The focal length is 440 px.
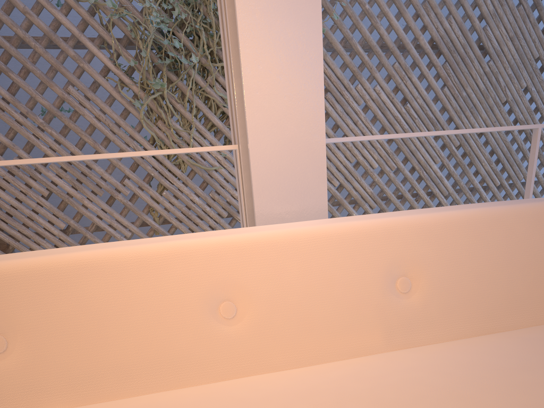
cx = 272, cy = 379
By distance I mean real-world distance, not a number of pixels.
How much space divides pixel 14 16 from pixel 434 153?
2872 millimetres

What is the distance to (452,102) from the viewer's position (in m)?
2.58

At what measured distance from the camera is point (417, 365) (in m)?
0.46

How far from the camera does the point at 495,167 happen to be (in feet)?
9.28

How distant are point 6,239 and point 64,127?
579 millimetres

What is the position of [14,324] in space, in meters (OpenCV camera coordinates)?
(-0.27, -0.06, 0.45)

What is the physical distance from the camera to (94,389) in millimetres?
468

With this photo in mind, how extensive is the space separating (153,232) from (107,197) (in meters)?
1.43

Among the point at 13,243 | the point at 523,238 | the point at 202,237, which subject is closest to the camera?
the point at 202,237

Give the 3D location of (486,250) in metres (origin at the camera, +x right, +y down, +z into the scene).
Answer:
(0.27, -0.17, 0.56)

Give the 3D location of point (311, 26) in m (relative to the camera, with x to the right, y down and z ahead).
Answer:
(0.07, -0.61, 0.75)

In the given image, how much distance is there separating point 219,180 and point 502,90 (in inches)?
74.0

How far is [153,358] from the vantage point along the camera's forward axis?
48cm

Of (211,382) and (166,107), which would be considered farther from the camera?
(166,107)

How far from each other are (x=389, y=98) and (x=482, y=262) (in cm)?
240

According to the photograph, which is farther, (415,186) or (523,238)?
(415,186)

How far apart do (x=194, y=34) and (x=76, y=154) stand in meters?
0.77

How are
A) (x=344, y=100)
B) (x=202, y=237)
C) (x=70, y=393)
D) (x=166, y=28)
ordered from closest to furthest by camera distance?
1. (x=70, y=393)
2. (x=202, y=237)
3. (x=166, y=28)
4. (x=344, y=100)

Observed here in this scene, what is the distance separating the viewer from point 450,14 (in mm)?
2413

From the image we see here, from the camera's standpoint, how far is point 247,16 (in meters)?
0.72

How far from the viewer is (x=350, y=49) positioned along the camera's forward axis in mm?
2380

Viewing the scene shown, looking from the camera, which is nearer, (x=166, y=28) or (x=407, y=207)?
(x=166, y=28)

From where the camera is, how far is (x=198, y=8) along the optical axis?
6.54ft
